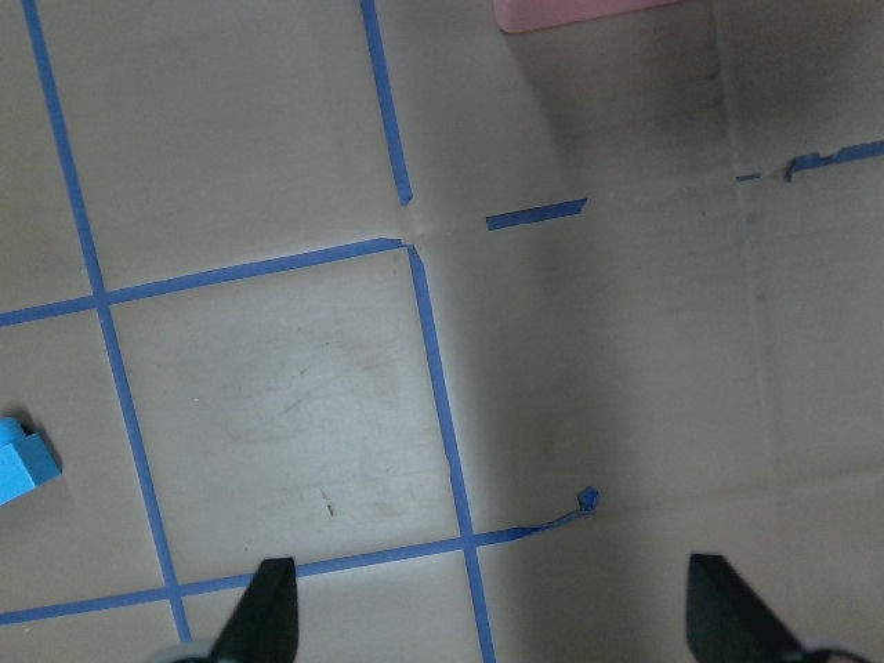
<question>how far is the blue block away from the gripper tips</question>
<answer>0.446 metres</answer>
